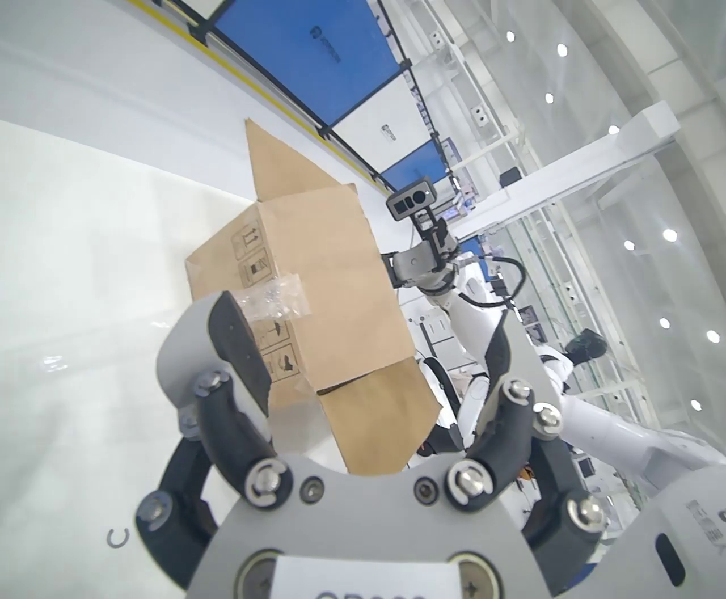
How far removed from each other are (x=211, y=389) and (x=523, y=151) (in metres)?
7.13

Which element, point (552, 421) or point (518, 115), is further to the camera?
point (518, 115)

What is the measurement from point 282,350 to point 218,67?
2.41 meters

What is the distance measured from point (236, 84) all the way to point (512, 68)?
6.03 metres

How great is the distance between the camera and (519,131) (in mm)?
5412

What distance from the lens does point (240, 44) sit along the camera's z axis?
5.970 feet

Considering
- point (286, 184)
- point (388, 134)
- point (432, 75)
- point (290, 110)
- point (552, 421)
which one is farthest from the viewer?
point (432, 75)

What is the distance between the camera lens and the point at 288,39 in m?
1.91

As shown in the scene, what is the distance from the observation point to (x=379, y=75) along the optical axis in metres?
2.47

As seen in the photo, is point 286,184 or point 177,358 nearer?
point 177,358

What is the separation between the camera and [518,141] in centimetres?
557.7

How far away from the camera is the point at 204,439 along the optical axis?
6.9cm

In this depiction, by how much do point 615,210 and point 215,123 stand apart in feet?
23.94

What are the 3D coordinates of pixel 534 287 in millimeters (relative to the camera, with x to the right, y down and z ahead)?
(3981, -279, 6492)

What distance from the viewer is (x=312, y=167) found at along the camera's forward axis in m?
0.44

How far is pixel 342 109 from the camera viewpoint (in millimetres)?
2709

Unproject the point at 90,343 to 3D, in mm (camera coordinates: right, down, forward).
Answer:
(-282, 44, 257)

